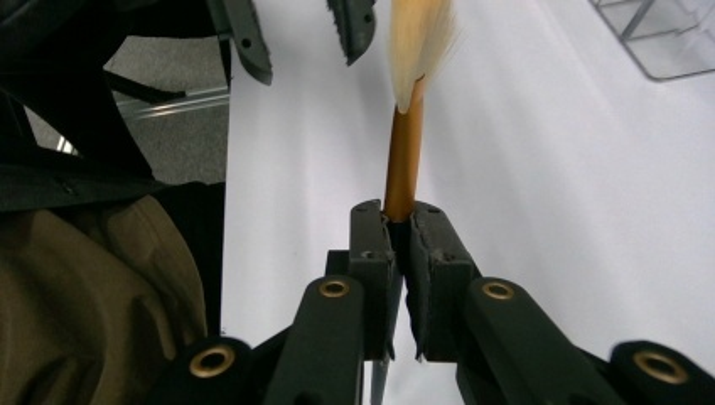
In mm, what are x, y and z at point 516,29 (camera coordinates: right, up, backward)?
(127, 137, -286)

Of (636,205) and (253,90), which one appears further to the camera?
(253,90)

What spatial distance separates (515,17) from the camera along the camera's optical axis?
0.961 ft

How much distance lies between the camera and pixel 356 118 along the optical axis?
261 millimetres

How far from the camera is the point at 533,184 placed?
22.0cm

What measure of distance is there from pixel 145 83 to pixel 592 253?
1.435 meters

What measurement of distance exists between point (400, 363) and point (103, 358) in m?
0.221

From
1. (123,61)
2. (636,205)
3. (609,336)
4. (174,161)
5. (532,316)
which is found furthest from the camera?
(123,61)

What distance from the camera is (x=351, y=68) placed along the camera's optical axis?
0.935 feet

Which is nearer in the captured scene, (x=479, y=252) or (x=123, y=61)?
(x=479, y=252)

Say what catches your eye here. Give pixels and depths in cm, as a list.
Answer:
- makeup brush [403, 159]: 9.3 cm

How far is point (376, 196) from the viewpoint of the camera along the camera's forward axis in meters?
0.229

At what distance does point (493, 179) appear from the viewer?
225 mm

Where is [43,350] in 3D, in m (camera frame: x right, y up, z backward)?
(-0.209, -0.097, -0.242)

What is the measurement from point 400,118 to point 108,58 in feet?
1.076

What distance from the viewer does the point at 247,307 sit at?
0.673 feet

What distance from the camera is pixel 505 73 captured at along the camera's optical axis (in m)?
0.266

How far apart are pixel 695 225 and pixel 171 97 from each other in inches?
51.63
